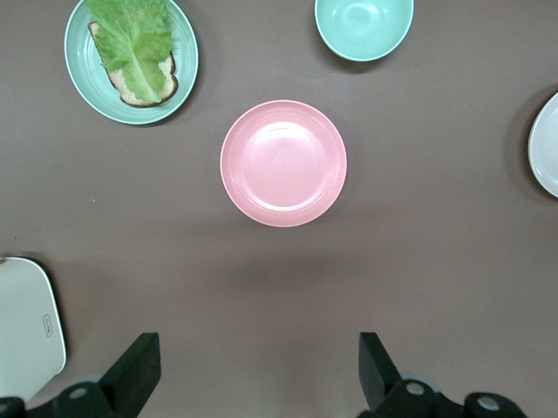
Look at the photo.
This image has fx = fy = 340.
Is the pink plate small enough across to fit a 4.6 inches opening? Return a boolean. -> False
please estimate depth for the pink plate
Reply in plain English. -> Close to 21.5 inches.
